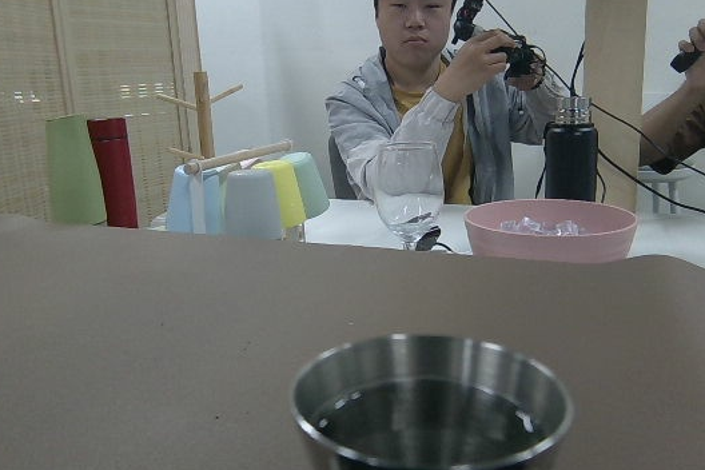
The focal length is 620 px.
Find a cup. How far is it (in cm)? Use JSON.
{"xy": [431, 431], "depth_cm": 12.2}
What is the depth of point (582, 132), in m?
0.868
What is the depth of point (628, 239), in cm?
68.0
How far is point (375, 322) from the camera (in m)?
0.432
